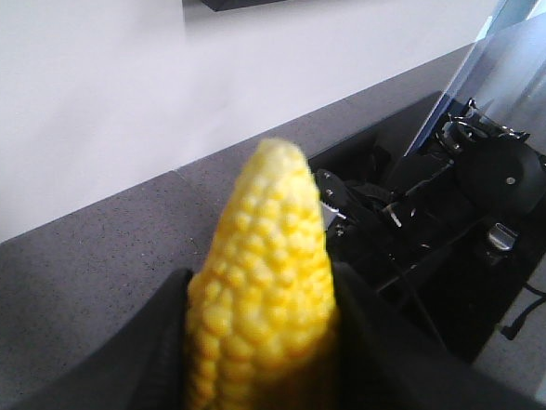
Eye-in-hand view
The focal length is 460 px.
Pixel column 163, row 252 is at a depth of 63.6 centimeters.
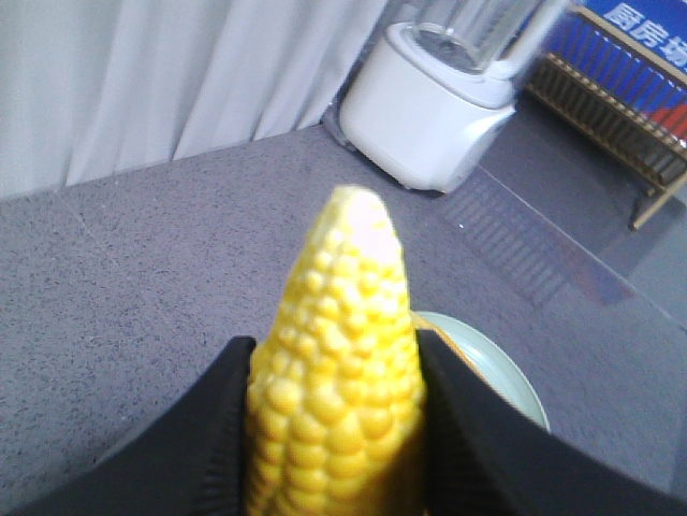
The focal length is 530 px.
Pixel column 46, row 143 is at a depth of 48.0 centimeters.
